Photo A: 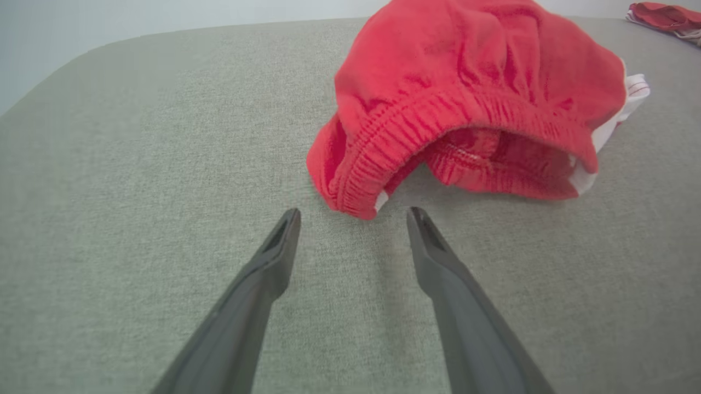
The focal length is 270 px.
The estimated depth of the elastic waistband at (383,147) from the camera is 10.1 cm.
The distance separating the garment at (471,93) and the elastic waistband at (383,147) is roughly 4.2 cm.
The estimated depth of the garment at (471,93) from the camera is 10.5 cm.
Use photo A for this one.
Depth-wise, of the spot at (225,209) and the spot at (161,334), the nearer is the spot at (161,334).
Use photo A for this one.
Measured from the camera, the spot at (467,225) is 15.4 cm away.
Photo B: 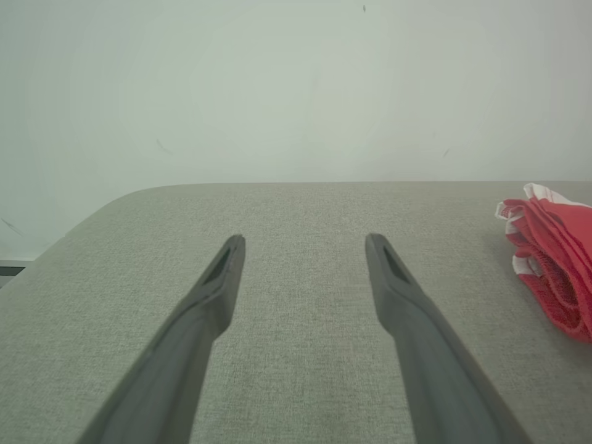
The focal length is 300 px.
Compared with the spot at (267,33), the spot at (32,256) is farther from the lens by 25.2 cm.
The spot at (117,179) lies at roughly 68.5 cm from the camera.
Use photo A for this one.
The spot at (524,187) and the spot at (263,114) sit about 18.7 cm from each other.
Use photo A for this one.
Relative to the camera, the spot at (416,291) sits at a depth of 13.3 cm.
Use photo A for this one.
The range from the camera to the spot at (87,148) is 19.0 cm.
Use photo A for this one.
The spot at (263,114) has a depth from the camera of 20.5 cm.
